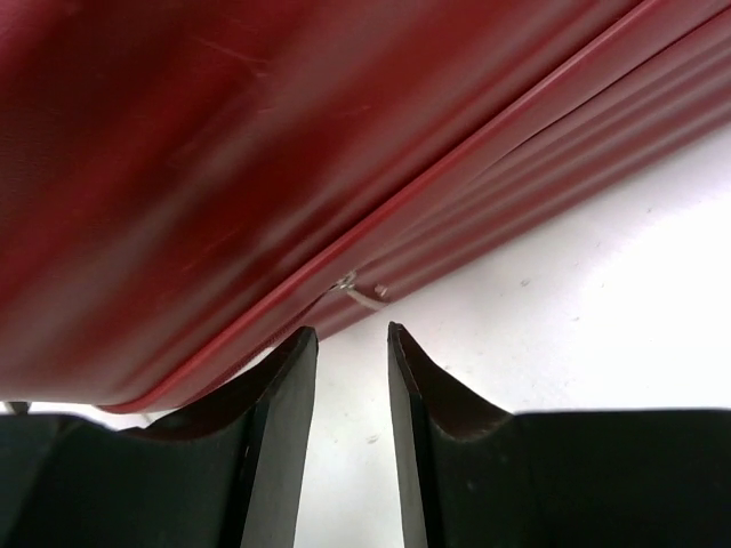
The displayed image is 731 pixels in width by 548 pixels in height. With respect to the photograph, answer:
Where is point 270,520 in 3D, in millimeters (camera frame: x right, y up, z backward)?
(-18, -44, -81)

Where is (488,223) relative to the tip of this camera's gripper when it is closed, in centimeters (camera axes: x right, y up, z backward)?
(5.9, 4.3, -5.3)

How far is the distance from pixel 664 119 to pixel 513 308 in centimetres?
11.0

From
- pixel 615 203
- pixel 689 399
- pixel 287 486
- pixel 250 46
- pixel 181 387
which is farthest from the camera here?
pixel 615 203

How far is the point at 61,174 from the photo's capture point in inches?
3.04

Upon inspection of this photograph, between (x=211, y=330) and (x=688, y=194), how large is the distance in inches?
9.05

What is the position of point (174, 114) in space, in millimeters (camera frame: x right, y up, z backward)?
(-34, 28, -78)

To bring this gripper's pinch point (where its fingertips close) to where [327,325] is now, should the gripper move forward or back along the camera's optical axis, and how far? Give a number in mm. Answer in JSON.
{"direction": "forward", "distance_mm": 84}

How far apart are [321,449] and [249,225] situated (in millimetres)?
197

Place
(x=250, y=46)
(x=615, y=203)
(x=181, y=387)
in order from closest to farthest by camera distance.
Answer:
(x=250, y=46)
(x=181, y=387)
(x=615, y=203)

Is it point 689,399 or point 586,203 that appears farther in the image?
point 586,203

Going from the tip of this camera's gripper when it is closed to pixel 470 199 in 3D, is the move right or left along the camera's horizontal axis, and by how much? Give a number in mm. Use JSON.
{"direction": "right", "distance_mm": 44}

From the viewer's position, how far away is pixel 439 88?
10.2 centimetres

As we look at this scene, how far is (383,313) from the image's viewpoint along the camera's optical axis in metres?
0.276

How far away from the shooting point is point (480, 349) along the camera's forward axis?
0.245 meters

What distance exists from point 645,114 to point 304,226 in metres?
0.144

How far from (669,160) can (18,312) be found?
10.80 inches

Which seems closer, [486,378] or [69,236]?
[69,236]

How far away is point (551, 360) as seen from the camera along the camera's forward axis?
0.228m

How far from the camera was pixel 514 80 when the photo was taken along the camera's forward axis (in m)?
0.113

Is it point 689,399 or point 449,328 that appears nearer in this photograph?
point 689,399

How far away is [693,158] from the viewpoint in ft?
0.737

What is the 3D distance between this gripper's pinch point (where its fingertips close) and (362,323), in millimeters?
131

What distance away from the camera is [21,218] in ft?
0.263

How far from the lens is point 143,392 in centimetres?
15.2

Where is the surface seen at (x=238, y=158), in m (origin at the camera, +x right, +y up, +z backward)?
(-0.026, 0.024, -0.091)

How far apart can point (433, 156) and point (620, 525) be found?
0.341ft
